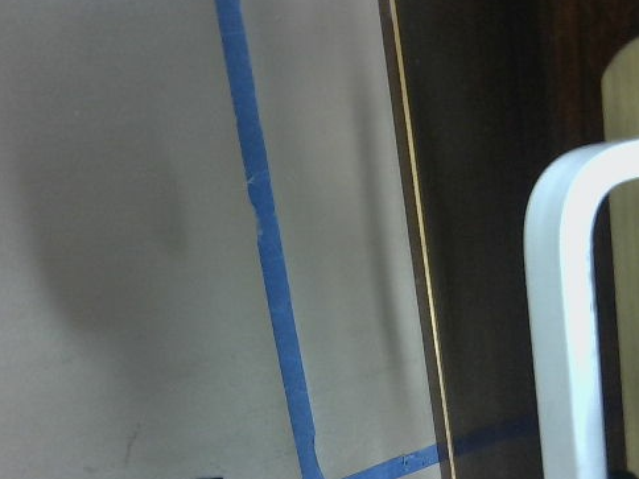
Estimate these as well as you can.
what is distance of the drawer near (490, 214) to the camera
21.1 centimetres.
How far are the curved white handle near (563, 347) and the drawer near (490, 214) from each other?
9.3 centimetres.
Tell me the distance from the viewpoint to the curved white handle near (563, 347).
12.4 centimetres.
